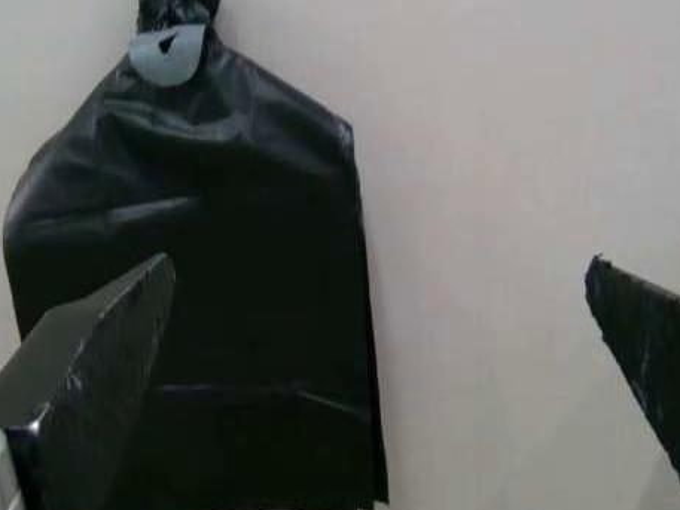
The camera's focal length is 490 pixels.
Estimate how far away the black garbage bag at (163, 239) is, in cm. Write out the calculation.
Real size ≈ 30.1 cm
Edges: (4, 254), (360, 221)
Size in the image = √((360 − 4)² + (254 − 221)²) = 358 px
Distance from the camera = focal length × real size ÷ size in the image = 490 × 30.1 ÷ 358 = 41.2 cm
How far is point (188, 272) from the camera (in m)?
0.425
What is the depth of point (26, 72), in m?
0.480
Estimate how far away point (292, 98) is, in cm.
40.5
